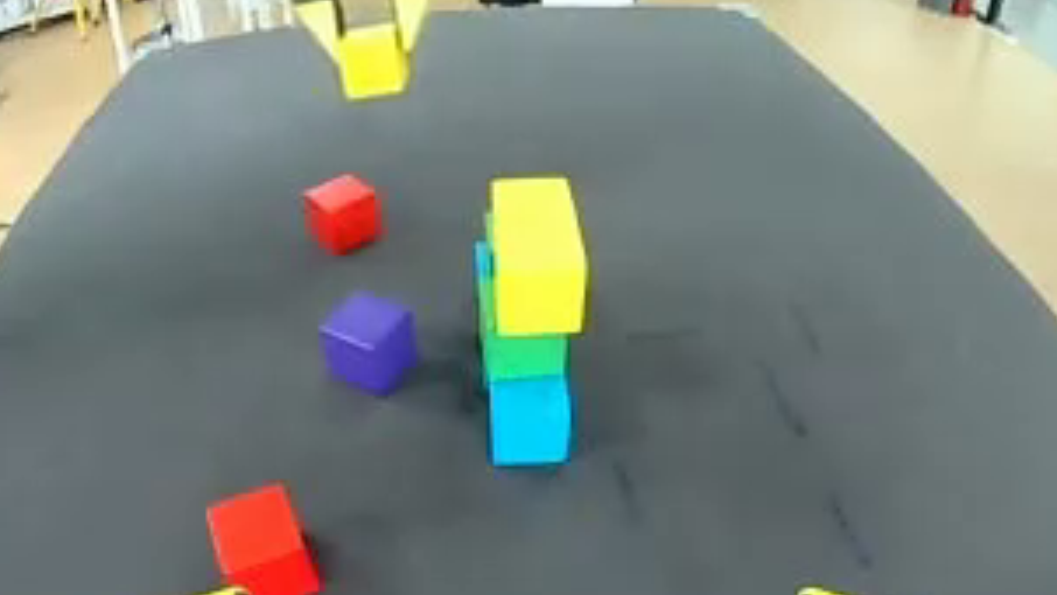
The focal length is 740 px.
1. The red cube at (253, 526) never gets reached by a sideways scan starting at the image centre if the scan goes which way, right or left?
right
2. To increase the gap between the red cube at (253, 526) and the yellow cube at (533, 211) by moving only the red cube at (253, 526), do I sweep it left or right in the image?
left
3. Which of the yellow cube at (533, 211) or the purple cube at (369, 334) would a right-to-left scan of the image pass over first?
the yellow cube
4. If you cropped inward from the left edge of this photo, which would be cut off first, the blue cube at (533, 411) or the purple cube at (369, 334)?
the purple cube
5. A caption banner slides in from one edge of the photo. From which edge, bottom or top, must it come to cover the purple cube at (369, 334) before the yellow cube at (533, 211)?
bottom
